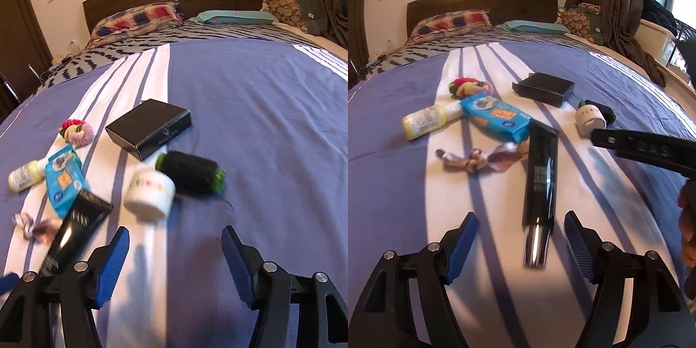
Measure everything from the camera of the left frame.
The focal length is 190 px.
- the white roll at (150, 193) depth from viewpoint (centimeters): 12.4
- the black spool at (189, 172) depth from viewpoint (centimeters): 13.9
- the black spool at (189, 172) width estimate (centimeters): 3.3
